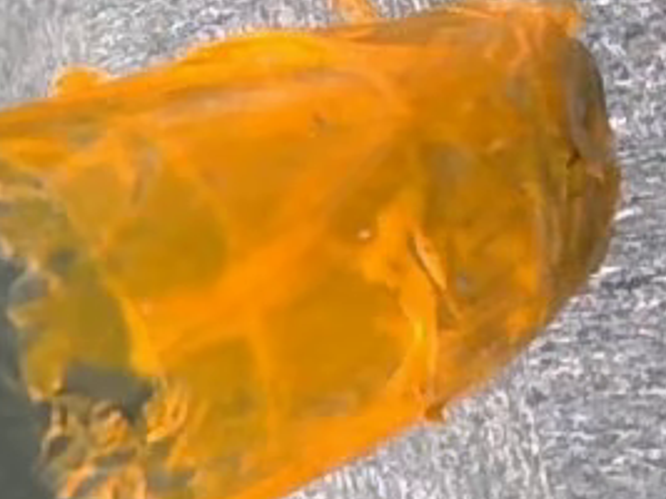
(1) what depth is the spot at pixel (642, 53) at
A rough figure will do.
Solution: Roughly 61 centimeters.
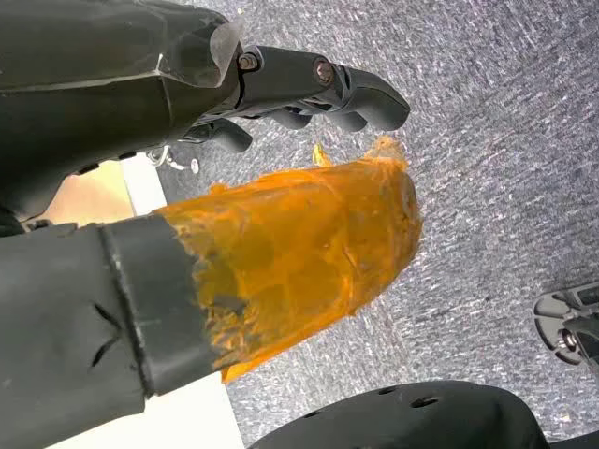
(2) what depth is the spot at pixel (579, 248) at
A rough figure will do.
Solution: Roughly 48 centimeters.
